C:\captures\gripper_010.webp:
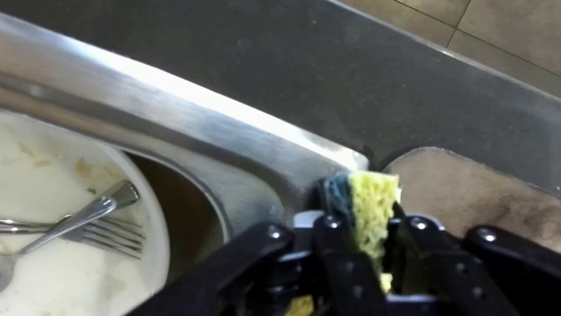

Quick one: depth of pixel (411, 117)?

approximately 17.1 cm

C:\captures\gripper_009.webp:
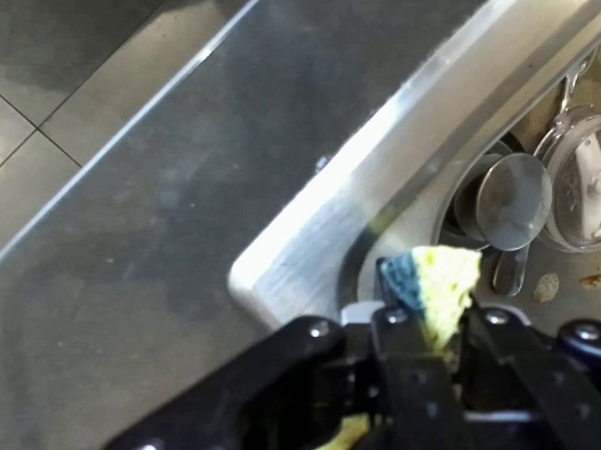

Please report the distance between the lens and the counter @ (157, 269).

approximately 16.8 cm

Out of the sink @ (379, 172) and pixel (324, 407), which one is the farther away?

the sink @ (379, 172)

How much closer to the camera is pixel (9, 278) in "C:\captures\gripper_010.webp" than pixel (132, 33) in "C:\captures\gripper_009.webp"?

64.2 cm

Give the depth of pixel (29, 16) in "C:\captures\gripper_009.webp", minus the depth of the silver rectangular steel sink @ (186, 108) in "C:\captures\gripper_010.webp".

76.1 cm

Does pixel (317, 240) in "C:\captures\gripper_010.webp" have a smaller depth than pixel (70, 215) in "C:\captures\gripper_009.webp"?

yep

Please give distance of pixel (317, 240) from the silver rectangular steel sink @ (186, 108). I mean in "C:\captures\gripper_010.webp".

approximately 7.5 cm

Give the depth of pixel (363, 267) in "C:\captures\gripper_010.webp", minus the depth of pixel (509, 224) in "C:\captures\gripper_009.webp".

-18.3 cm

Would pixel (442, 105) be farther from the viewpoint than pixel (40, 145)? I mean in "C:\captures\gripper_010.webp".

nope

